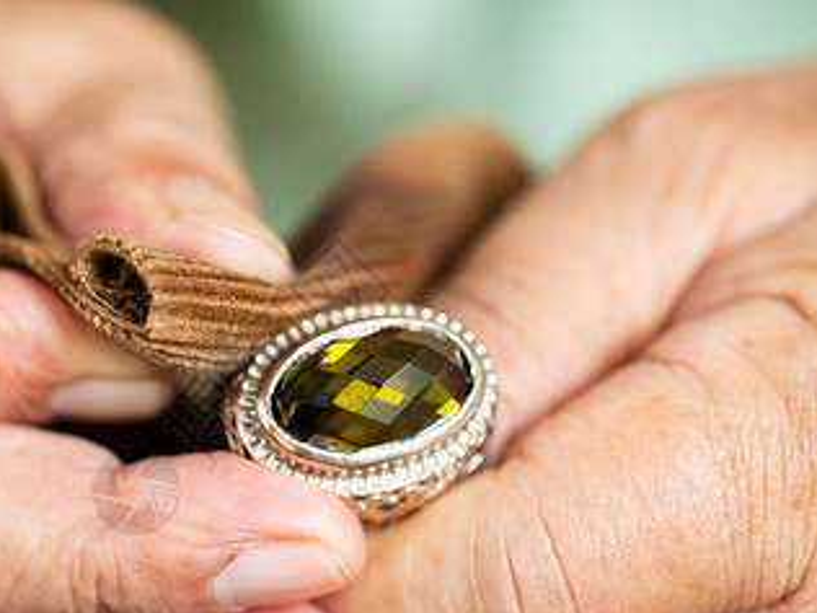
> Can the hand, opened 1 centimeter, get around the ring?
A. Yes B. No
B. No
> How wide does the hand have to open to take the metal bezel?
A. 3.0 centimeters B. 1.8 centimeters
B. 1.8 centimeters
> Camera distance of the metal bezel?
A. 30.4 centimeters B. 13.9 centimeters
B. 13.9 centimeters
